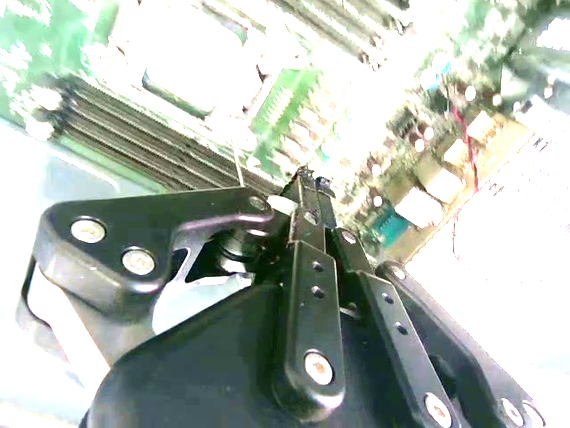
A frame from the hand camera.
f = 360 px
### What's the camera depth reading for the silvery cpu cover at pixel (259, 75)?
19.2 centimeters.

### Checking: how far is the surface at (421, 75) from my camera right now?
19.3 centimeters.

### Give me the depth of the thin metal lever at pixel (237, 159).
22.1 centimeters.

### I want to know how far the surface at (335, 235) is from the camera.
12.2 centimeters.

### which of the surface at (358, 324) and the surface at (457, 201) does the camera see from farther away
The surface at (457, 201).

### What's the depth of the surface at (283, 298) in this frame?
8.1 centimeters.

